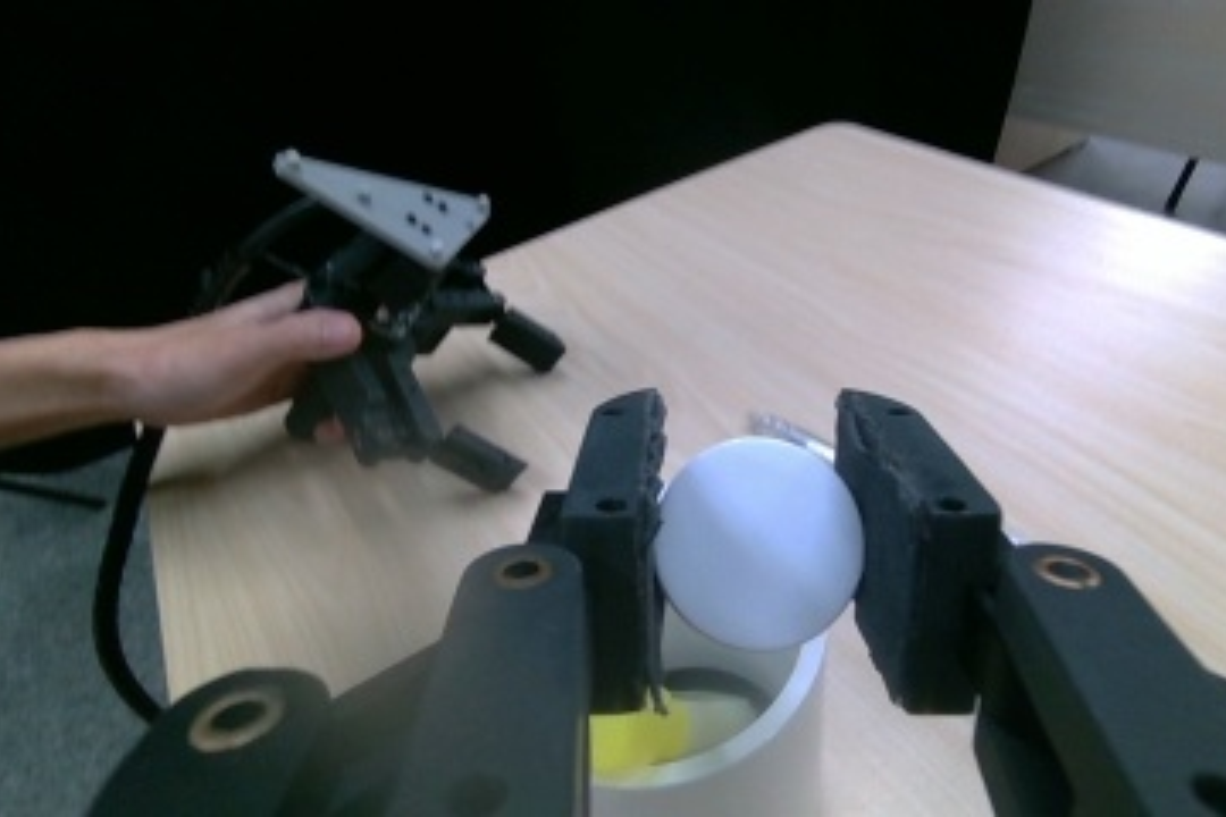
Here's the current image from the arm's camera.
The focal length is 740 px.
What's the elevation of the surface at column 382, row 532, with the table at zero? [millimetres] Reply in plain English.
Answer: Relative to the table, the height of the surface at column 382, row 532 is 0 mm.
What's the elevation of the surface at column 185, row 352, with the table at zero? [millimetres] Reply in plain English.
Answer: The surface at column 185, row 352 is 93 mm above the table.
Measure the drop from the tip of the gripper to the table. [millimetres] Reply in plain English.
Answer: The fingertips are 170 mm off the table.
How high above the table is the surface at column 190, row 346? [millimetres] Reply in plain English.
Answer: Relative to the table, the height of the surface at column 190, row 346 is 94 mm.
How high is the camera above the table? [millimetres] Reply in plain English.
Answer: The lens's height over the table is 249 mm.
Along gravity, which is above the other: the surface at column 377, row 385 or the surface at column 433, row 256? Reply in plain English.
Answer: The one that's higher is the surface at column 433, row 256.
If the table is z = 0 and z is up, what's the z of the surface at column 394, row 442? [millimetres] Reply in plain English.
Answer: The surface at column 394, row 442 is 50 mm above the table.
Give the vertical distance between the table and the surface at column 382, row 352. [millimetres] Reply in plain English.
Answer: The surface at column 382, row 352 is 73 mm above the table.
